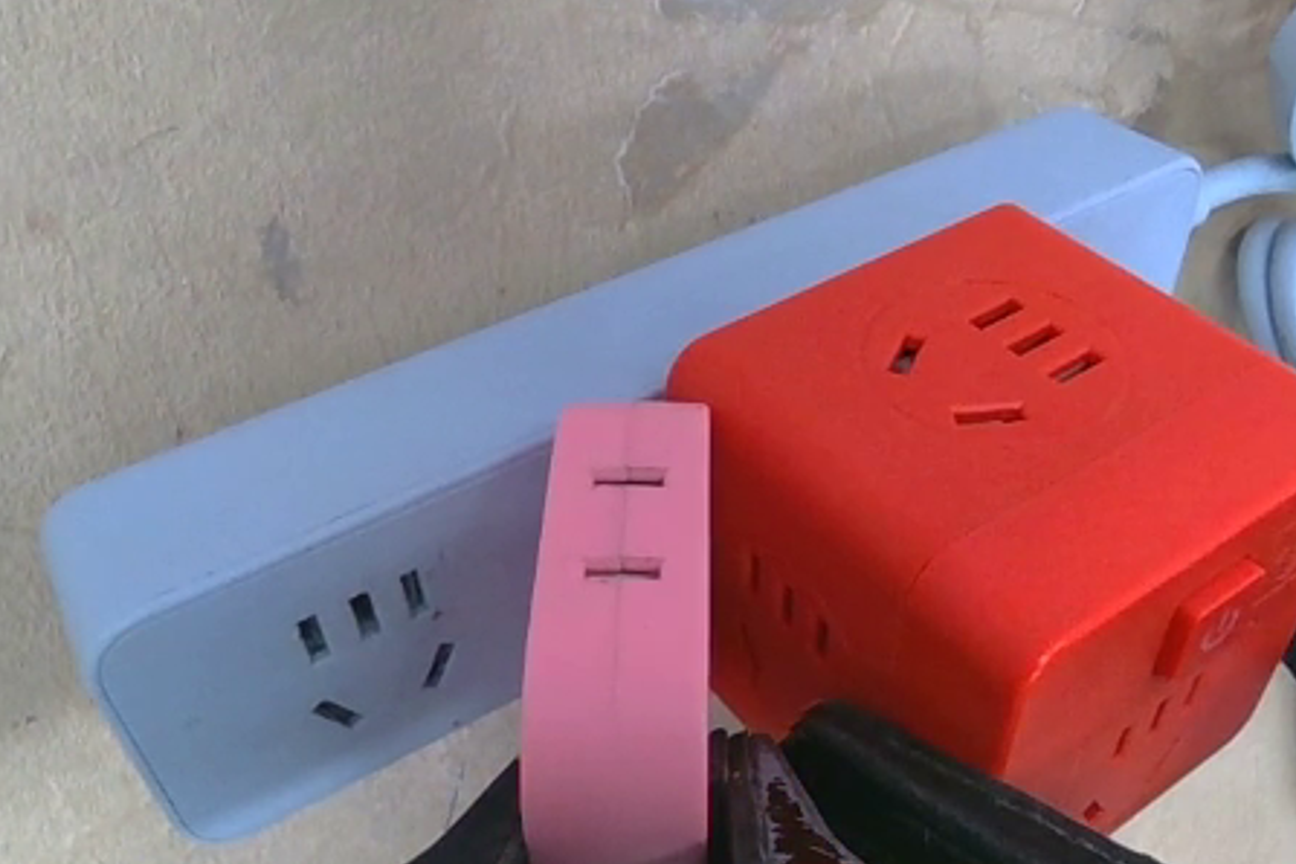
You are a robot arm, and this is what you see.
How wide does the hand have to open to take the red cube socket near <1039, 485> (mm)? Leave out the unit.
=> 84
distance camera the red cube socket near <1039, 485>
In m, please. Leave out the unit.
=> 0.129
